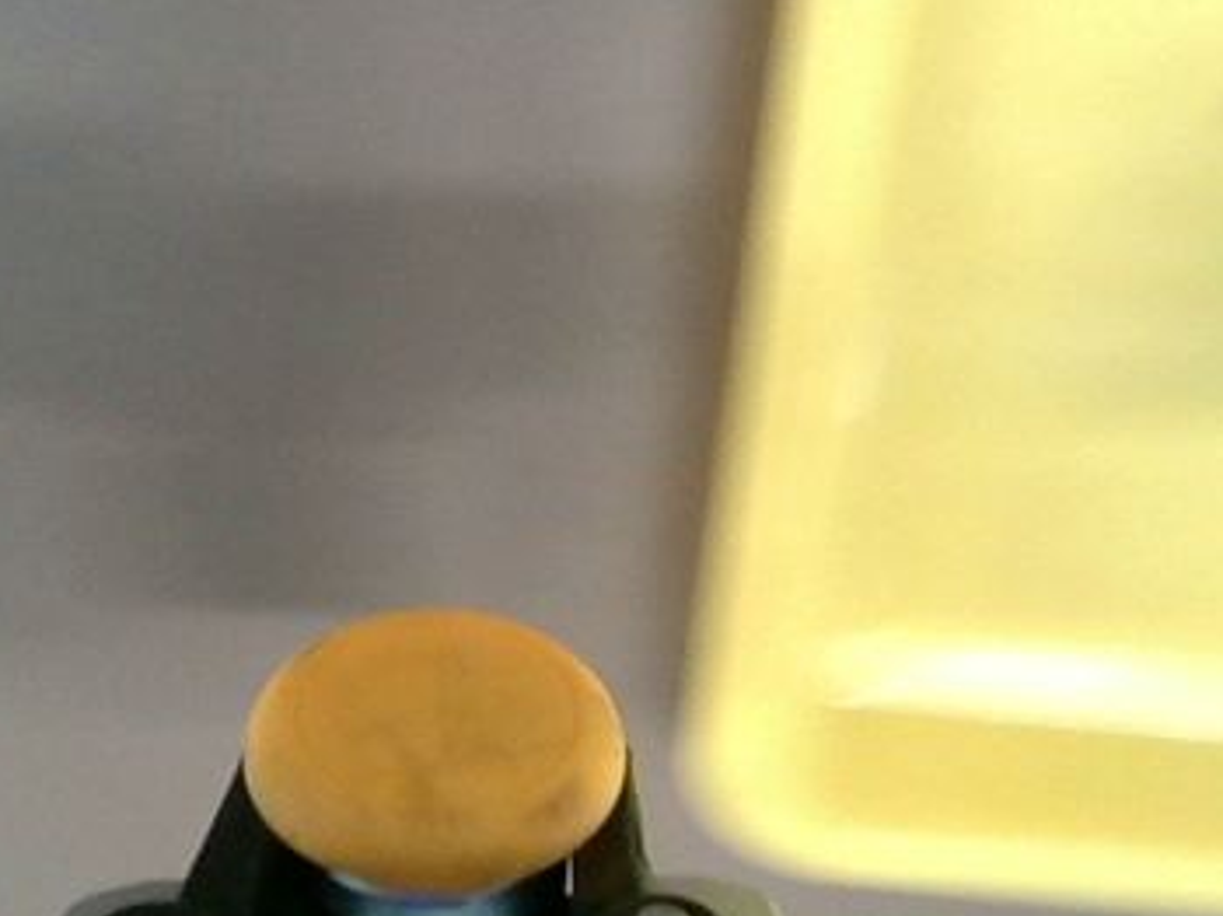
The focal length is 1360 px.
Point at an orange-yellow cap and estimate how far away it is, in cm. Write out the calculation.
Location: (438, 749)
Edges: (246, 753), (627, 753)
Size in pixels = 627 - 246 = 381 px
True size: about 3.7 cm
Depth = focal length * true size / size in pixels = 1360 * 3.7 / 381 = 13.2 cm
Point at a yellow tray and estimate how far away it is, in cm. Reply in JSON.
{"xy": [1043, 354], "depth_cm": 23.9}
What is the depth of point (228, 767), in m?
0.32
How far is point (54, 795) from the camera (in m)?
0.33
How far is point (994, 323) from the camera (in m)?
0.24
